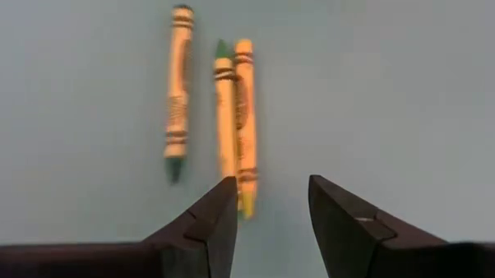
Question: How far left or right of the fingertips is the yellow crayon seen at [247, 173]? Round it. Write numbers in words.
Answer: left one centimetre

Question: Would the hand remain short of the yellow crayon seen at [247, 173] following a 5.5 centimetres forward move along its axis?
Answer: no

